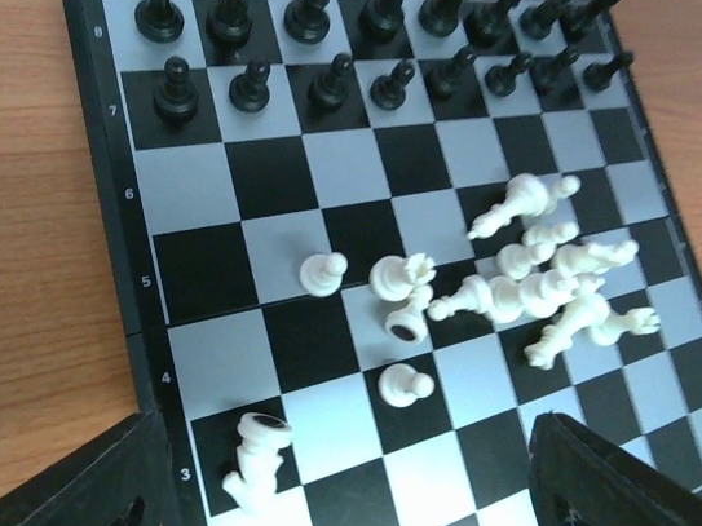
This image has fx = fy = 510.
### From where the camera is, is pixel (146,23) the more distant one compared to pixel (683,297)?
No.

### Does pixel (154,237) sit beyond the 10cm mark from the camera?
Yes.

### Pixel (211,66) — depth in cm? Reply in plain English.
Looks like 19.6cm.

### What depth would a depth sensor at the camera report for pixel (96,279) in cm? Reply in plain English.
About 18.0cm from the camera.

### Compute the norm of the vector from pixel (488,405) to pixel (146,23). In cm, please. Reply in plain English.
Approximately 19.8cm.

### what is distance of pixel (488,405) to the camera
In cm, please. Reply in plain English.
I'd say 20.5cm.

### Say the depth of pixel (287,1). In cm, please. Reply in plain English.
About 21.4cm.

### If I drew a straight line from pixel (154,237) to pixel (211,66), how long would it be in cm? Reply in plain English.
7.2cm

